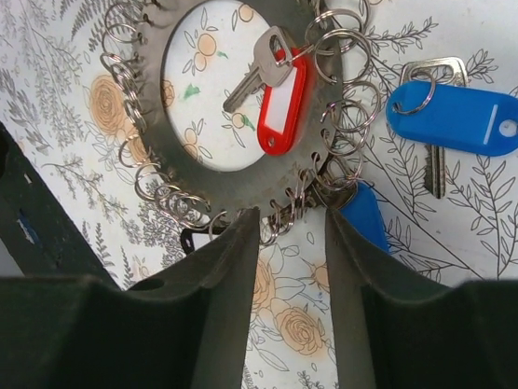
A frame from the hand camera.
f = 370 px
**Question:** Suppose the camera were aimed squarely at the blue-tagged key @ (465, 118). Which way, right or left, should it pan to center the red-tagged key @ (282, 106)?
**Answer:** Left

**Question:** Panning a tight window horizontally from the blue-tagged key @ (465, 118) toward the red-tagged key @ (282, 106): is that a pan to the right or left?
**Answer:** Left

